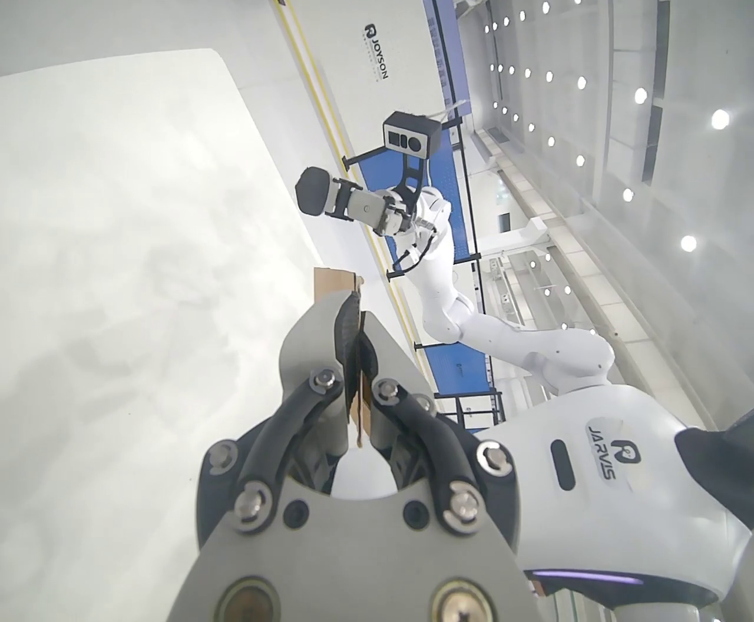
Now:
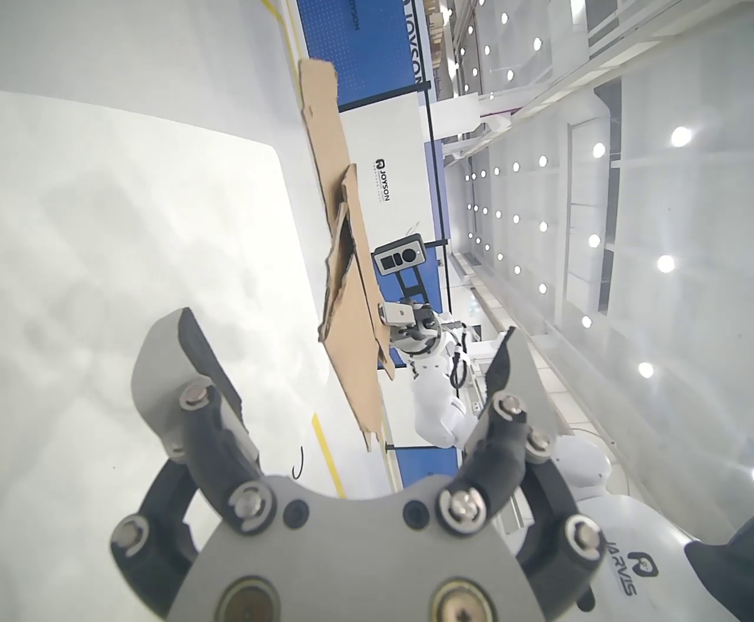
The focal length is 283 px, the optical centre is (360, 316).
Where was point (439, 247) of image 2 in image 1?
[453, 128]
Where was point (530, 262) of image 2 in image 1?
[566, 130]
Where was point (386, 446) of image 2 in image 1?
[415, 346]
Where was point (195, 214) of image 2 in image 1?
[137, 161]
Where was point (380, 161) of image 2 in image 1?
[370, 27]
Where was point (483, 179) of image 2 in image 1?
[507, 28]
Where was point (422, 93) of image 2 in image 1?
out of view
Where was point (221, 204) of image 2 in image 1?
[165, 140]
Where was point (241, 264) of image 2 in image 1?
[208, 203]
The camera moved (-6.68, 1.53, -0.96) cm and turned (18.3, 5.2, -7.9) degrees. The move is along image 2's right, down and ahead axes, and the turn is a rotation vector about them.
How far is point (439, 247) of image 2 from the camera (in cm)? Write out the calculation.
In image 1: (453, 128)
Lens distortion: small
With the camera's turn undone = (453, 128) rotated by (-18.3, -5.2, 7.9) degrees = (430, 251)
Shift in x = 430 − 439 = -9 px, too small to triangulate
Estimated depth ≈ 309.0 cm
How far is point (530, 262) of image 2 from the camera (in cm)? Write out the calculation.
In image 1: (566, 130)
Lens distortion: too large to triangulate
Estimated depth ≈ 603.2 cm
